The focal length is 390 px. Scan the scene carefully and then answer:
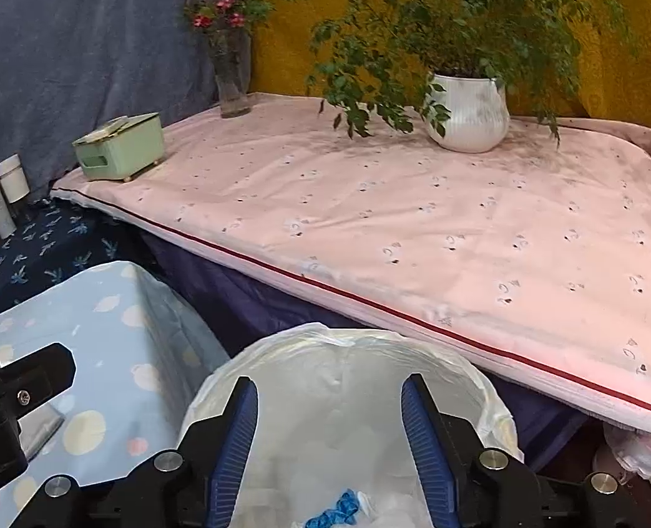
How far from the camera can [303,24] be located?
37.51 inches

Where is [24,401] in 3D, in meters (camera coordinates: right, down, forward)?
(-0.100, 0.043, 0.093)

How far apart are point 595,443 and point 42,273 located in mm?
1111

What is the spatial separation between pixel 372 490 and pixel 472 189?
423 millimetres

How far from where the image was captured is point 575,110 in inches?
25.97

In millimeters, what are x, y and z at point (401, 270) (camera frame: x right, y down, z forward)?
(73, 6, 371)

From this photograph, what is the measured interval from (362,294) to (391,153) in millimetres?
378

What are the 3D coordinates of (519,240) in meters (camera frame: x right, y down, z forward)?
(0.218, -0.030, 0.397)

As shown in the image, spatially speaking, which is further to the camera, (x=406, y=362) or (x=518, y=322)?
(x=406, y=362)

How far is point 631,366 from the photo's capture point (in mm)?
227

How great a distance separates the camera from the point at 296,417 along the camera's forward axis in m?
0.370

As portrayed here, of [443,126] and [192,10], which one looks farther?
[192,10]

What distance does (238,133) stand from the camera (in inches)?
35.62

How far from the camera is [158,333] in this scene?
1.451 ft

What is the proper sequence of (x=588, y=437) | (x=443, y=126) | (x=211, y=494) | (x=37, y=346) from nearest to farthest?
(x=211, y=494), (x=37, y=346), (x=588, y=437), (x=443, y=126)

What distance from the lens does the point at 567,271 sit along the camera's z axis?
1.130 ft

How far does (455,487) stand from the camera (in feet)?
0.229

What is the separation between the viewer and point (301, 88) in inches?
44.92

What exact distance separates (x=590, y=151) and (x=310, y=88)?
0.828 metres

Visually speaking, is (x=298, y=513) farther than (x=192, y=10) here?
No

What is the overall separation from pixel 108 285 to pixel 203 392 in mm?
303

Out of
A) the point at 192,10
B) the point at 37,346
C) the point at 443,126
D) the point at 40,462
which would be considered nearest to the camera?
the point at 40,462

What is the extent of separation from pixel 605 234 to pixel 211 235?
19.84 inches
